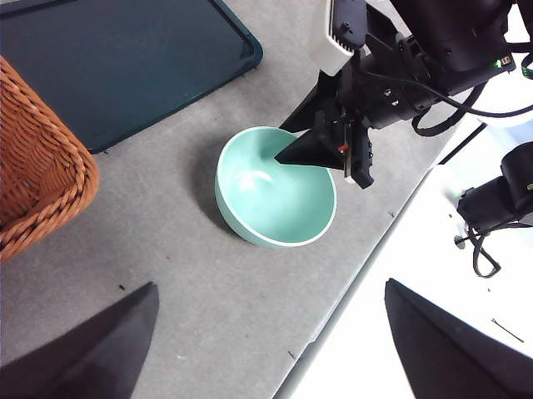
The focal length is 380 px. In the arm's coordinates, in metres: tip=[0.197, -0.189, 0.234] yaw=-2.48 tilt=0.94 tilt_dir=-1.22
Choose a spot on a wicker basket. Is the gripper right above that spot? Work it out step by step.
Wicker basket: at (48, 172)
Going straight down, the gripper lands at: (170, 364)
Gap right in the image: about -0.111 m
Gap up in the image: about 0.121 m
Image right, in the arm's axes = (cos(yaw), sin(yaw)) = (cos(-2.48), sin(-2.48)) = (-0.789, -0.614)
Image up, in the arm's axes = (-sin(yaw), cos(yaw)) = (0.614, -0.789)
Move = gap right * image right + gap up * image up = -0.111 * (-0.789, -0.614) + 0.121 * (0.614, -0.789) = (0.162, -0.027) m
Target = tip + move = (0.197, -0.189) + (0.162, -0.027) = (0.359, -0.216) m
Length of the move = sqrt(0.162^2 + (-0.027)^2) = 0.164 m
Lined up (within 0.02 m)? 0.164 >= 0.02, so no
